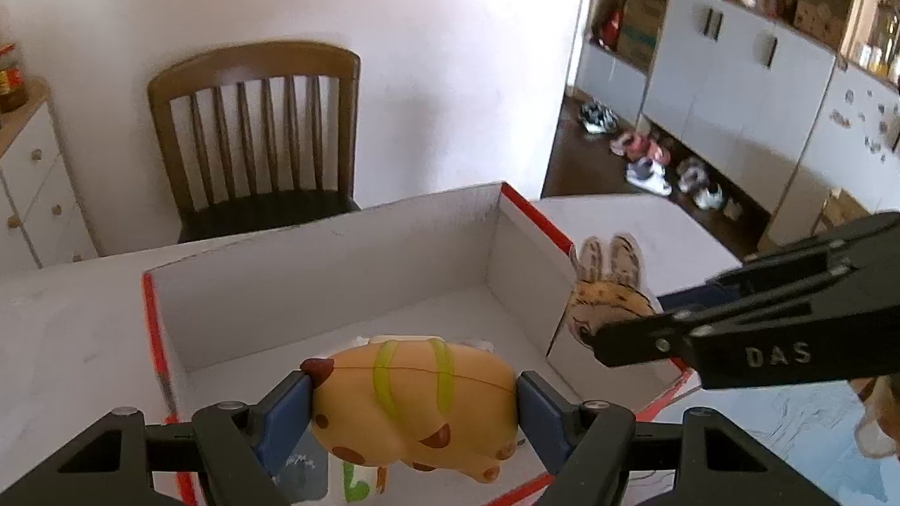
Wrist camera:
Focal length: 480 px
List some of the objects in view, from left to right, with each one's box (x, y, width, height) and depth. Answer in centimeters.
- brown wooden chair: [147, 41, 214, 201], 103.7 cm
- white drawer cabinet: [575, 43, 71, 81], 255.0 cm
- shoe: [580, 101, 37, 34], 251.1 cm
- shoe: [626, 157, 46, 40], 212.1 cm
- shoe: [677, 157, 31, 37], 211.2 cm
- shoe: [694, 183, 31, 27], 198.0 cm

